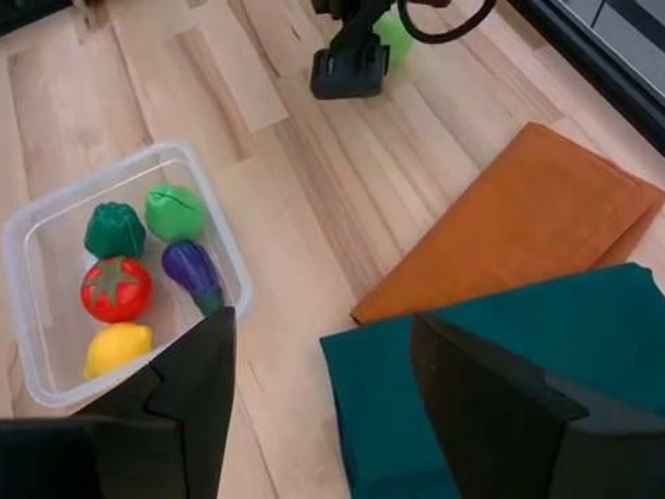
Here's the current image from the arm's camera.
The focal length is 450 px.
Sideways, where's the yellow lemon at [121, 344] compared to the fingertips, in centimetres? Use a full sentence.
To line the gripper up with the yellow lemon at [121, 344], it needs to move 12.6 centimetres to the left.
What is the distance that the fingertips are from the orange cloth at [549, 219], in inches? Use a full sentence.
From the end effector fingertips to the orange cloth at [549, 219] it is 12.5 inches.
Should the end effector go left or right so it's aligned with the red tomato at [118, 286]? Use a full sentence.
To reach the red tomato at [118, 286], the hand has to go left.
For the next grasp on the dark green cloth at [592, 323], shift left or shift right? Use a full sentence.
The side of the gripper that the dark green cloth at [592, 323] is on is the right.
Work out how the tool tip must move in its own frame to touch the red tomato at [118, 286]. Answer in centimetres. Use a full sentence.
In the tool frame, the offset from the fingertips to the red tomato at [118, 286] is 13.1 centimetres to the left, 8.8 centimetres down and 21.7 centimetres forward.
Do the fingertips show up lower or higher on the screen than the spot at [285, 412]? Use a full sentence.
The fingertips are higher in the image.
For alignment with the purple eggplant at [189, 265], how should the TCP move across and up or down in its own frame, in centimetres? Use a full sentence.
To line the gripper up with the purple eggplant at [189, 265] in its own frame, it should move 8.0 centimetres to the left and 7.8 centimetres down.
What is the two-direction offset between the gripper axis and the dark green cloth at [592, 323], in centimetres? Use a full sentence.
Aligning the claw with the dark green cloth at [592, 323] in the gripper's own frame takes 20.5 centimetres to the right and 9.6 centimetres down.
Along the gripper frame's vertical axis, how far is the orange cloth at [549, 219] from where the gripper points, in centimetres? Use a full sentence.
For the arm to point straight at the orange cloth at [549, 219], its up/down shift in the gripper frame is 4.1 centimetres down.
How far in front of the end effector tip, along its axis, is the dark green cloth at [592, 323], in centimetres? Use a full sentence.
Ignoring sideways offset, the dark green cloth at [592, 323] is ahead of the fingertips along the approach axis by 17.4 centimetres.
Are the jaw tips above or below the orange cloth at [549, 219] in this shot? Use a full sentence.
In the shot, the jaw tips are below the orange cloth at [549, 219].
